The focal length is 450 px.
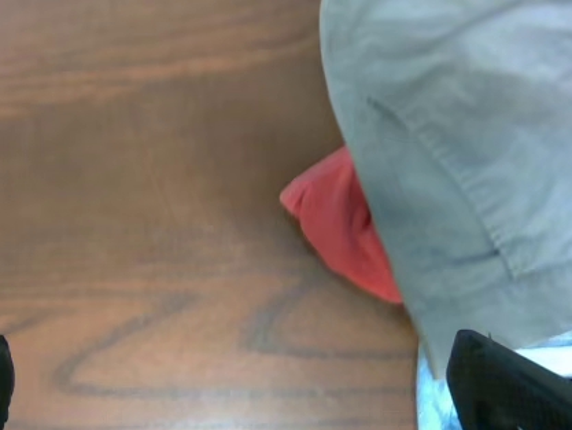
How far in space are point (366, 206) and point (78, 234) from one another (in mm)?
213

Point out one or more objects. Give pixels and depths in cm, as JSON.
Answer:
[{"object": "pale striped cloth", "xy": [436, 401], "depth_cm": 27.1}, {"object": "khaki garment", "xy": [505, 127], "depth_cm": 29.2}]

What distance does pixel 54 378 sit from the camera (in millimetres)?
292

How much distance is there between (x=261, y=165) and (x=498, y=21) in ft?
0.624

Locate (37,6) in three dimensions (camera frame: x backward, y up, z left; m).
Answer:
(-0.395, 0.201, 0.238)

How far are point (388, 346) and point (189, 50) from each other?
27.8 centimetres

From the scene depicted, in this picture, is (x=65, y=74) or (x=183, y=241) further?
(x=65, y=74)

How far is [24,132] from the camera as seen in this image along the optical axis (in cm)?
35.4

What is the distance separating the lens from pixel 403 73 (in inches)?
12.15

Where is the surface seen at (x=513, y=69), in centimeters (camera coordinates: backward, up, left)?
(-31.0, 9.5, -14.7)

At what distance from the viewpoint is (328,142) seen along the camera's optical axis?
0.337 meters

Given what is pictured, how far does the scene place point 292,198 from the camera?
12.29 inches

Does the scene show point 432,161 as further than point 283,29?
No

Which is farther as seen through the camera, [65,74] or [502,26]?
[65,74]

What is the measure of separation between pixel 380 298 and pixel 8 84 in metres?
0.362

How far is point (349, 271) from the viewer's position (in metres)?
0.297

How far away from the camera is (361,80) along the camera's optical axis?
318 millimetres

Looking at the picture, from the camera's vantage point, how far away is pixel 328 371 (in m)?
0.288
